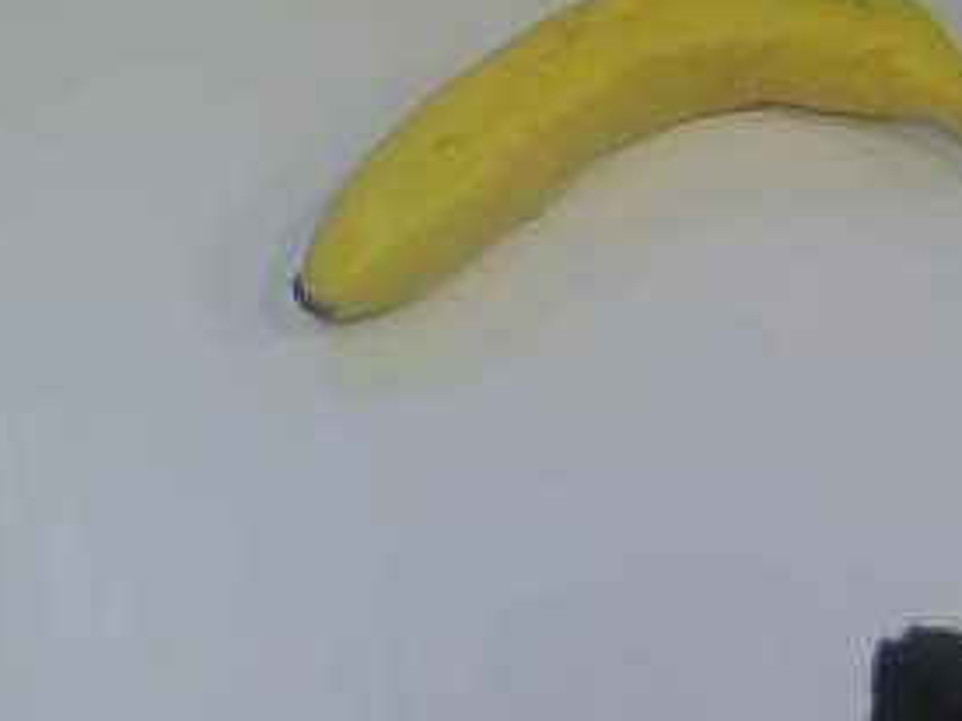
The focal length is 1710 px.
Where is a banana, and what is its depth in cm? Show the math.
Location: (701, 40)
Opposite edges: (352, 179), (952, 42)
Size in the image = √((952 - 352)² + (179 - 42)²) = 615 px
Physical size ≈ 16.7 cm
Depth = focal length · physical size / size in the image = 1710 · 16.7 / 615 = 46.4 cm
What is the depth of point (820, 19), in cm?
45.7
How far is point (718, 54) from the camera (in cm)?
45.5
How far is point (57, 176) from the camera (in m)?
0.467
